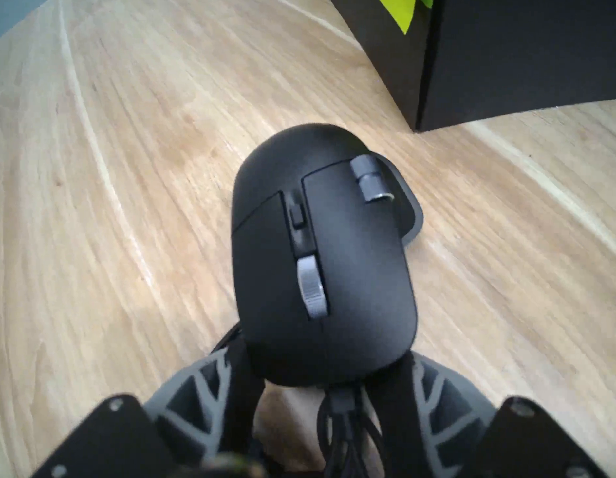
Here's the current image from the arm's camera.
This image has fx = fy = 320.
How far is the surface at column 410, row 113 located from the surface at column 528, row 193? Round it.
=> Roughly 0.08 m.
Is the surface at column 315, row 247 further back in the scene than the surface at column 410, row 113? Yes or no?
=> No.
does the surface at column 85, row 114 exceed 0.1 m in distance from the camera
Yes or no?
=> Yes.
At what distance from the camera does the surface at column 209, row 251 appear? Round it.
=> Roughly 0.16 m.
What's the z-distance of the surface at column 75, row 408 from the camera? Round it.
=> Roughly 0.13 m.
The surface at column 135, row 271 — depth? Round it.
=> Roughly 0.16 m.
